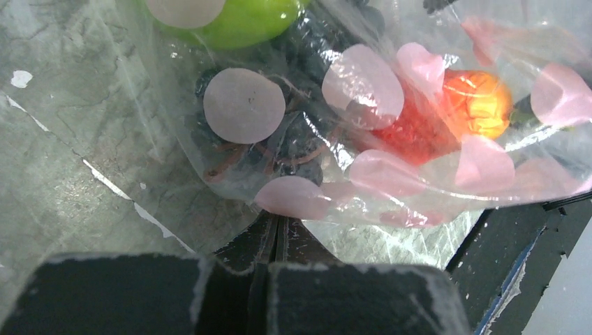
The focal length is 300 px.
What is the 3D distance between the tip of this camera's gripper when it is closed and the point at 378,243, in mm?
85

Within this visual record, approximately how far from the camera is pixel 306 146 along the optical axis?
0.377 ft

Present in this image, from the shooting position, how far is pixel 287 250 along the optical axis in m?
0.08

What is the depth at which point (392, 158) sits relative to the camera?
0.394 ft

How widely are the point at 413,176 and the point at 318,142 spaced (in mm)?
41

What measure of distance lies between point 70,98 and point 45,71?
13 mm

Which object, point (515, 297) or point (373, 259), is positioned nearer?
point (373, 259)

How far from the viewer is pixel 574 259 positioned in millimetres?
305

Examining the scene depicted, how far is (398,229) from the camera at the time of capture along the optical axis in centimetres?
20.5

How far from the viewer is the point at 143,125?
136 millimetres

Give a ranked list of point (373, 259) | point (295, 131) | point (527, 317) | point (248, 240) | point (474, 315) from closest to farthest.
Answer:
point (248, 240)
point (295, 131)
point (373, 259)
point (474, 315)
point (527, 317)

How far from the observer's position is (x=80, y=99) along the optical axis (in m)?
0.13

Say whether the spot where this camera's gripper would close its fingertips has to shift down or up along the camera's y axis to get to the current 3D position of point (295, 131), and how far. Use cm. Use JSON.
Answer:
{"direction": "up", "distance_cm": 3.2}

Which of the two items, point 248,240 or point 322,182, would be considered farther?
point 322,182

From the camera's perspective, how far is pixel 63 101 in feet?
0.40

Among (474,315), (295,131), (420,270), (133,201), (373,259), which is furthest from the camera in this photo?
(474,315)

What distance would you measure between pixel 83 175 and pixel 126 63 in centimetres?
5.2

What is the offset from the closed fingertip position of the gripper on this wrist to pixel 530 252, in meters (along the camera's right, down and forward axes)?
(0.219, 0.058, 0.120)

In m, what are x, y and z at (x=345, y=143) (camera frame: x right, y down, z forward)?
(0.019, -0.010, 0.115)

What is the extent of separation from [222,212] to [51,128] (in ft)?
0.26

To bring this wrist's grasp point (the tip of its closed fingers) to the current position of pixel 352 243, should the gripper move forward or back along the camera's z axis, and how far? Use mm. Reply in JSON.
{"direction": "forward", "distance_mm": 41}

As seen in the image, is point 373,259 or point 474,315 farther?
point 474,315

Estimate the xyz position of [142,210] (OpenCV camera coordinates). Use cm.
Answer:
(-7.1, 1.9, 13.8)

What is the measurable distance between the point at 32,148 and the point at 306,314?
141 mm

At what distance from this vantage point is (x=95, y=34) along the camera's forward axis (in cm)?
12.6

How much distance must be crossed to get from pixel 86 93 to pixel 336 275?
0.14m

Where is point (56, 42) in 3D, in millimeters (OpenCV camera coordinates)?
(-97, -51, 121)
